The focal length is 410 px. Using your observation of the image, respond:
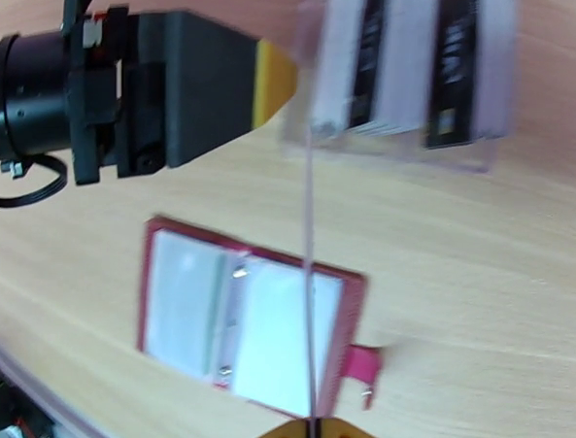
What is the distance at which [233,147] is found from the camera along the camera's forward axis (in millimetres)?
259

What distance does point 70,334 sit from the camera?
33.1 cm

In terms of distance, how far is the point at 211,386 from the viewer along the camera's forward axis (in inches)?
10.82

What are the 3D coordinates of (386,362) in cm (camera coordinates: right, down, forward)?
(5.8, 8.6, 23.0)

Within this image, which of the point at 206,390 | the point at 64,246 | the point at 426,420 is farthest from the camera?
the point at 64,246

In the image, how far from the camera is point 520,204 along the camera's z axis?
0.199 metres

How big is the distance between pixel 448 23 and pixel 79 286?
33.5cm

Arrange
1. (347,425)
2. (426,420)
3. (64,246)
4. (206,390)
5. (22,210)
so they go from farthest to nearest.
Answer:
(22,210), (64,246), (206,390), (426,420), (347,425)

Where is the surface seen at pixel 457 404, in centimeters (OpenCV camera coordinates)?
(10.3, 11.3, 21.4)

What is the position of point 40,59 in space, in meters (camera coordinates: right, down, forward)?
(-0.100, -0.064, 0.130)

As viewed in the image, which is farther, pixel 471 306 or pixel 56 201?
pixel 56 201

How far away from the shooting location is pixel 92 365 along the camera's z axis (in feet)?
1.055

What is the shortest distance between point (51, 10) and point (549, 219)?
0.482 metres

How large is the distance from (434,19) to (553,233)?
5.23 inches

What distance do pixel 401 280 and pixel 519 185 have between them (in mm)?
87

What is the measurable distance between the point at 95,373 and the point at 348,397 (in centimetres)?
23.1

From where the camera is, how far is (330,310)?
0.236 meters

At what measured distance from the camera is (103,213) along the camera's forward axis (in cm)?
30.4

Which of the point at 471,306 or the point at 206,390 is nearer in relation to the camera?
the point at 471,306

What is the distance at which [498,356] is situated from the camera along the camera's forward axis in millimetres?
206

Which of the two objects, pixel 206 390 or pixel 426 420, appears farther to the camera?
pixel 206 390

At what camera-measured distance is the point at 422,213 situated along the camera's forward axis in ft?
0.721

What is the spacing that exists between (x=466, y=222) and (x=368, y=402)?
4.90 inches
